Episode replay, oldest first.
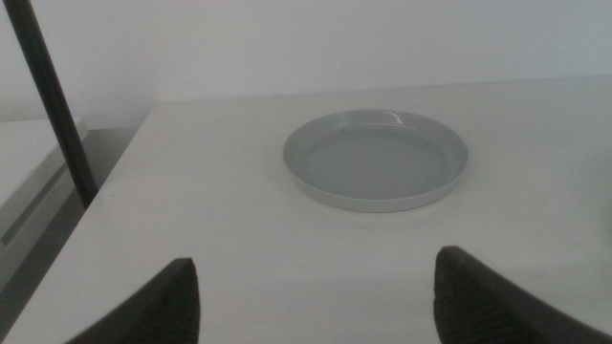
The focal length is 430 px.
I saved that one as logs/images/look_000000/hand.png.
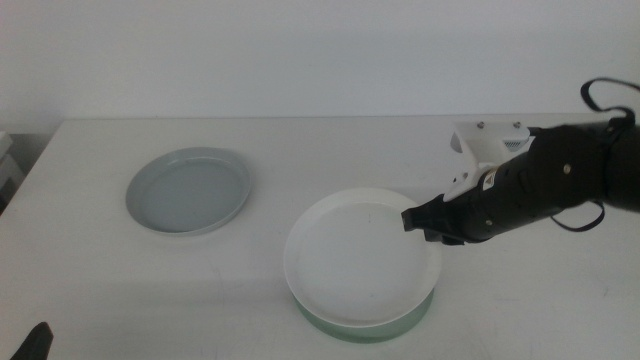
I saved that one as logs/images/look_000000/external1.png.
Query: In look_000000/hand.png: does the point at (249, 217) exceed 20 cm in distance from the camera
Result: Yes
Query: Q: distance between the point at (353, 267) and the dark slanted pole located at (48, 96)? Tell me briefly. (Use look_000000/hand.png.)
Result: I get 30.6 cm.
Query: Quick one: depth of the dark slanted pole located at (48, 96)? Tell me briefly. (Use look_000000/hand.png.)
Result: Somewhere near 38.8 cm.
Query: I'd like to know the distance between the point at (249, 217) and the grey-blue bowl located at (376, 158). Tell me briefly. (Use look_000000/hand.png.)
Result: Around 15.6 cm, point to point.
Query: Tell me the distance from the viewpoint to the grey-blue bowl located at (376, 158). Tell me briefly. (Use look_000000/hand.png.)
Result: 46.6 cm from the camera.
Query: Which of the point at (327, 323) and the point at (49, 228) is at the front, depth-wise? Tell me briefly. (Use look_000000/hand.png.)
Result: Closer: the point at (327, 323)
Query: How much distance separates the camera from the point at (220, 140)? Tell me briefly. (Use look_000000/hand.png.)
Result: Roughly 52.8 cm from the viewpoint.
